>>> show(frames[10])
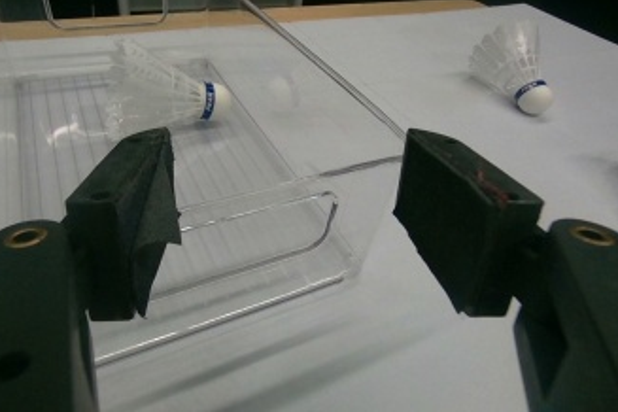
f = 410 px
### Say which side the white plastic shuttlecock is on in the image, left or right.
right

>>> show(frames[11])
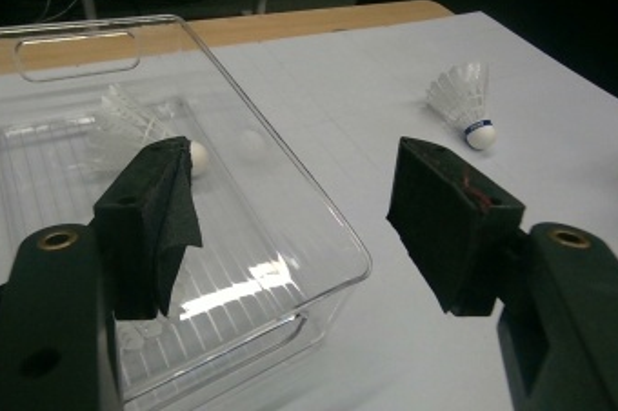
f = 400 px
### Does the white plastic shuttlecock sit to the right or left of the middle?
right

